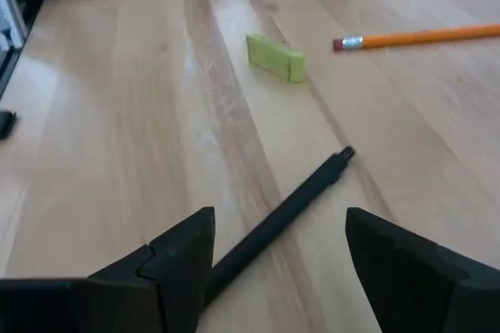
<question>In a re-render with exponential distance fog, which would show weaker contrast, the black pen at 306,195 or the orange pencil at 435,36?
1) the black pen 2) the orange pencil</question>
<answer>2</answer>
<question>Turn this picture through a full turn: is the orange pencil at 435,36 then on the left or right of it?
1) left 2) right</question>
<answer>2</answer>
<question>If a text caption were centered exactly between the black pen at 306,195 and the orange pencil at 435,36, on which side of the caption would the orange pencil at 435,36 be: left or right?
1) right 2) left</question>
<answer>1</answer>
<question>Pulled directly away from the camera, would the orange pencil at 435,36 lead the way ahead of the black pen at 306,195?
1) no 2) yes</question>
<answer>2</answer>
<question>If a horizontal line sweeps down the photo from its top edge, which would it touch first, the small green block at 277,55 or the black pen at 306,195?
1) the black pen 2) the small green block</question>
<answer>2</answer>
